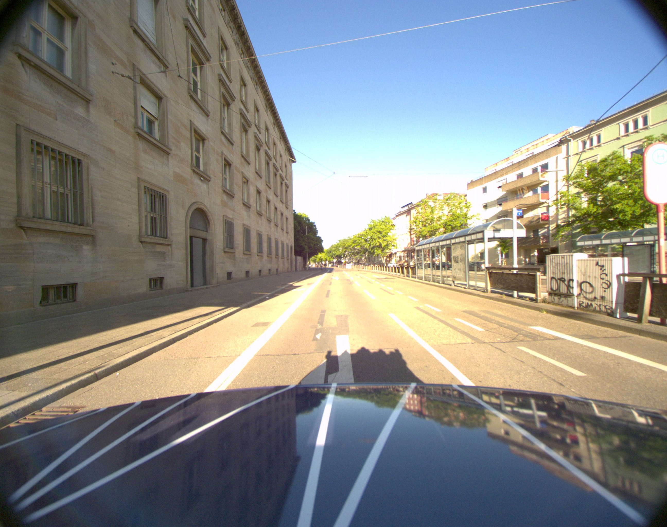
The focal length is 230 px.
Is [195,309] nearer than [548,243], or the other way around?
[195,309]

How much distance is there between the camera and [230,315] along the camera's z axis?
7734 millimetres

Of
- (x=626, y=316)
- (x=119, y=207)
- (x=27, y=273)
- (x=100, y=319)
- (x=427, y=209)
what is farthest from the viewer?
(x=427, y=209)

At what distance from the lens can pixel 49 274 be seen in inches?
240

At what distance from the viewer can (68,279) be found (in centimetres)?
653

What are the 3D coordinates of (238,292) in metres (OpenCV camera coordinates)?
(-5.22, 1.46, 12.70)

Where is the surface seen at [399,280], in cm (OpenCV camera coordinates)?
(542, 119, 1970)

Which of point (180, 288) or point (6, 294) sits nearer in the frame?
point (6, 294)

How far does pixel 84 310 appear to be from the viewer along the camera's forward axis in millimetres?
6896

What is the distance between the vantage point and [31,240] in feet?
18.8

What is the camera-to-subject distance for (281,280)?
21954mm

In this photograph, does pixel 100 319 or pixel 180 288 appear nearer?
pixel 100 319

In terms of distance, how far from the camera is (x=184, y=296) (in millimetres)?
11003

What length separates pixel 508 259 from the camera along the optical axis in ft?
117

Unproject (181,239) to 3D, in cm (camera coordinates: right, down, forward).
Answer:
(-741, -126, 1132)

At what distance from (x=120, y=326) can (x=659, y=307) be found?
11.9m

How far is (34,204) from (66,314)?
2.91 m

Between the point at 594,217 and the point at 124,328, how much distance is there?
34.7m

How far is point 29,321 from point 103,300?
186 centimetres

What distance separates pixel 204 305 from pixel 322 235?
53.8 metres

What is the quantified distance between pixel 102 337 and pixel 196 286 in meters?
8.07

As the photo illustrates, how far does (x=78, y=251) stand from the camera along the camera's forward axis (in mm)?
6776

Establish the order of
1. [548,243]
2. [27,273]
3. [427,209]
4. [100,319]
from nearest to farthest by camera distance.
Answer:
1. [27,273]
2. [100,319]
3. [548,243]
4. [427,209]
